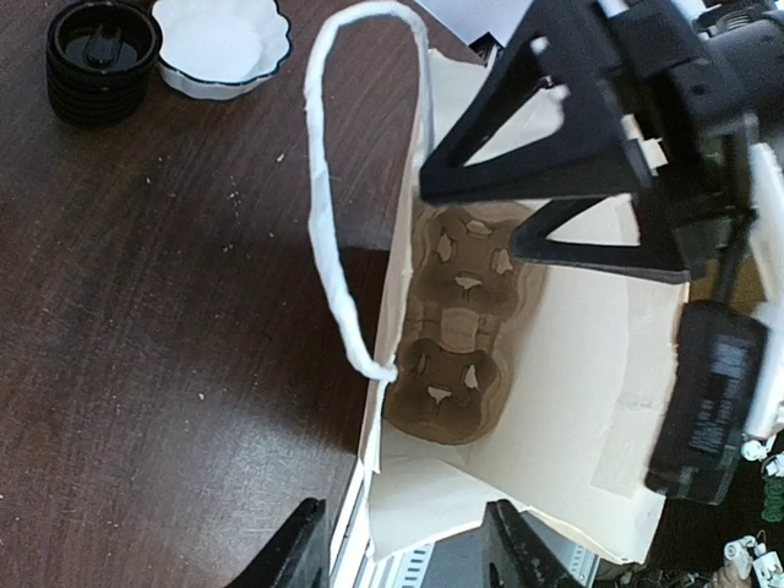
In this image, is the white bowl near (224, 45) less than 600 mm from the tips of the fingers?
Yes

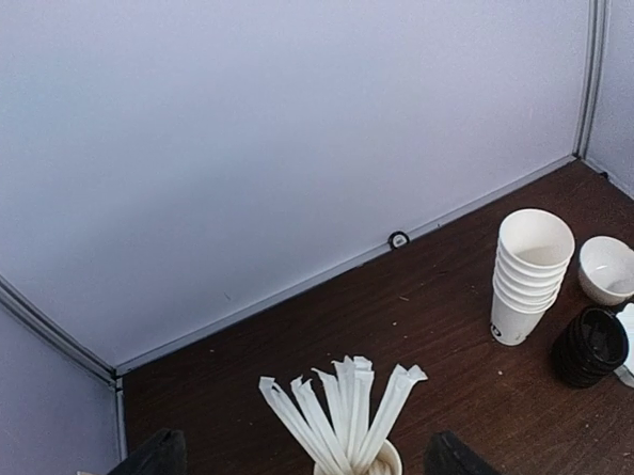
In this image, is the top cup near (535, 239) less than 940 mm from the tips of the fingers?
Yes

